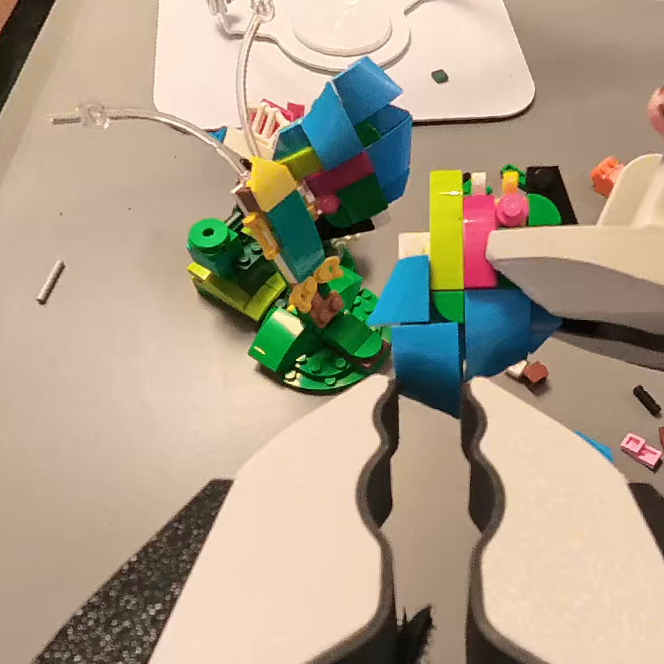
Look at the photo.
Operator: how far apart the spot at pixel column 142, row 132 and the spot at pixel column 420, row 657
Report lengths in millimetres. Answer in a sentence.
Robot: A straight line from the spot at pixel column 142, row 132 to the spot at pixel column 420, row 657 would be 314 millimetres long.
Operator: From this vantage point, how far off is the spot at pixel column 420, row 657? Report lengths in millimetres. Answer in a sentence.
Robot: Looking through the camera, the spot at pixel column 420, row 657 is about 192 millimetres away.
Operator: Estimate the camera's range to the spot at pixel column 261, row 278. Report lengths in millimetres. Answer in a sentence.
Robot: From the viewpoint of this photo, the spot at pixel column 261, row 278 is 281 millimetres away.
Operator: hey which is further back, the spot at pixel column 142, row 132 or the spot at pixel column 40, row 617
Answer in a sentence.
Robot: Comparing the spot at pixel column 40, row 617 and the spot at pixel column 142, row 132, the more distant object is the spot at pixel column 142, row 132.
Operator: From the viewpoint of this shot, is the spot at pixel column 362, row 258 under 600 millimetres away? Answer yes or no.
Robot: Yes
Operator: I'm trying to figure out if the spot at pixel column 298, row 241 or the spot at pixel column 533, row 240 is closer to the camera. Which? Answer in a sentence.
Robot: Looking at the spot at pixel column 298, row 241 and the spot at pixel column 533, row 240, what sits nearer the lens is the spot at pixel column 533, row 240.
